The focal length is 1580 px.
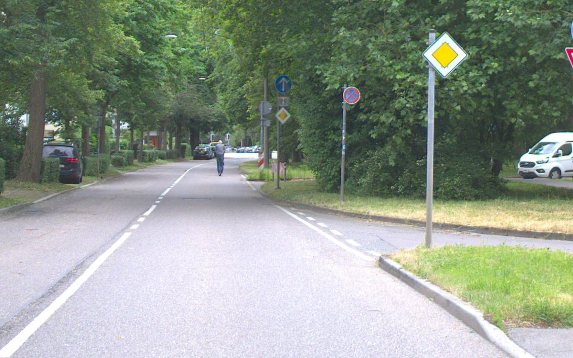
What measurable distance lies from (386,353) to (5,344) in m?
2.90

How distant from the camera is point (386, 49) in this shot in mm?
39087

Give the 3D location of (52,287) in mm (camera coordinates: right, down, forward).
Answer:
(-2507, 1154, 16981)

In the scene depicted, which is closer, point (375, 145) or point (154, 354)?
point (154, 354)

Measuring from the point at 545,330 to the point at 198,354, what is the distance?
9.34ft

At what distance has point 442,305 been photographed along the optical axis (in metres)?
14.9

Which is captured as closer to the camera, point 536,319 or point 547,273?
point 536,319

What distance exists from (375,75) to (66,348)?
101 ft

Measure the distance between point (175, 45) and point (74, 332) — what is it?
6203 centimetres

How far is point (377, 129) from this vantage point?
42521 mm

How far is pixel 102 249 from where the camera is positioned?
75.7 ft

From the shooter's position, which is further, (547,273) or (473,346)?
(547,273)

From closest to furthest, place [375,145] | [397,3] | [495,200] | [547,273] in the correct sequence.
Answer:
[547,273]
[495,200]
[397,3]
[375,145]

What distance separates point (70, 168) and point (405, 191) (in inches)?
800

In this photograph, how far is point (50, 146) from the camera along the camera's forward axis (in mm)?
50964

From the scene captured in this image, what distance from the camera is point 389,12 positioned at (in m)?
41.7

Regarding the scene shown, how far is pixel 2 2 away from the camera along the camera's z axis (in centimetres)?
4181

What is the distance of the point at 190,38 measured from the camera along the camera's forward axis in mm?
79051

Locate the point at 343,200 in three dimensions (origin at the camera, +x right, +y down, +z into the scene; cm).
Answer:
(141, 51, 3923)

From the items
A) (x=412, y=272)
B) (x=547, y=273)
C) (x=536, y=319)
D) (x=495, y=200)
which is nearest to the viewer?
(x=536, y=319)

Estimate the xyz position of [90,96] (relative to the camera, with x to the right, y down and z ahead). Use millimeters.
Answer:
(-7359, -3074, 59636)

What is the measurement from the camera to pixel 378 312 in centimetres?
1432

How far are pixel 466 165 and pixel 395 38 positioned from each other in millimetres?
3866
